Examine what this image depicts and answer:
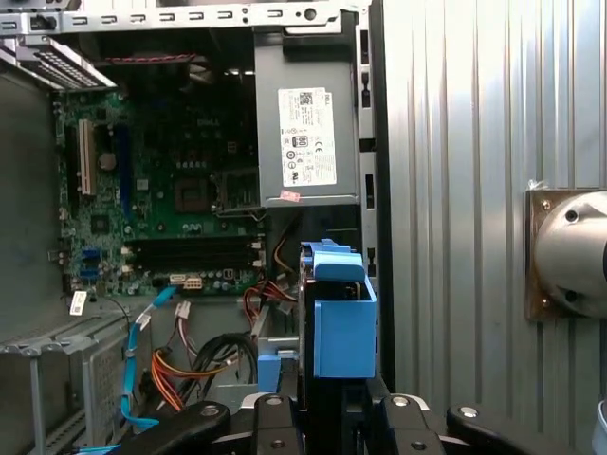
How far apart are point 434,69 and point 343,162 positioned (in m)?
0.25

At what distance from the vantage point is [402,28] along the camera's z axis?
456 mm

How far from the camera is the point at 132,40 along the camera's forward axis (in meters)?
0.29

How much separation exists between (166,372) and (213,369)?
0.156 ft

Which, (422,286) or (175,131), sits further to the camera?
(422,286)

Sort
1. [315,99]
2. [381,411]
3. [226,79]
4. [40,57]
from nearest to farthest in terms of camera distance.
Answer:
[381,411]
[315,99]
[40,57]
[226,79]

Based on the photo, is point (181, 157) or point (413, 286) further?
point (413, 286)

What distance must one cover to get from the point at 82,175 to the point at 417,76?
0.41m

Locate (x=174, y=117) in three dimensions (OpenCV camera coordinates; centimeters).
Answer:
(-15.0, -13.5, 43.4)

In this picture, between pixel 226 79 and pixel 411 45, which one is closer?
pixel 226 79

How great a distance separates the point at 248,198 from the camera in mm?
431

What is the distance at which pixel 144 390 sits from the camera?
415mm

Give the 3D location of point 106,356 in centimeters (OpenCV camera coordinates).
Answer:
(-18.5, 11.7, 34.9)

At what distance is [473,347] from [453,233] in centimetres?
14.5

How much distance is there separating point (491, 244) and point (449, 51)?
9.56 inches

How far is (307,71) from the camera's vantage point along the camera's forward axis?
297mm

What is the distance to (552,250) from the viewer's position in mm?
430

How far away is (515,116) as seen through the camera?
0.46 m

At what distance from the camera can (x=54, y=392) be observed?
16.52 inches

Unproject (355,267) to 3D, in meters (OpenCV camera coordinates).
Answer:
(0.016, 0.011, 0.119)

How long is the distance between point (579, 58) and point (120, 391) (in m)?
0.65

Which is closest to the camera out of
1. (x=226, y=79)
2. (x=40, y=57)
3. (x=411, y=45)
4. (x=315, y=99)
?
(x=315, y=99)

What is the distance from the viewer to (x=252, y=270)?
17.30 inches
